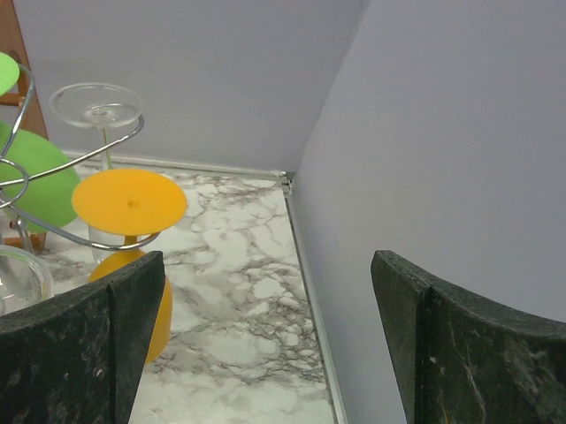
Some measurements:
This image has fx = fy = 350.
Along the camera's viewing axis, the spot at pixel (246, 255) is 649 millimeters out.
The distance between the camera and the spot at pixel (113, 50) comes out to 563 millimeters.
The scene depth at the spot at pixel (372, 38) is 554 millimeters.
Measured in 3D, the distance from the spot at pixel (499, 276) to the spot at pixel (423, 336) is 289 millimeters.
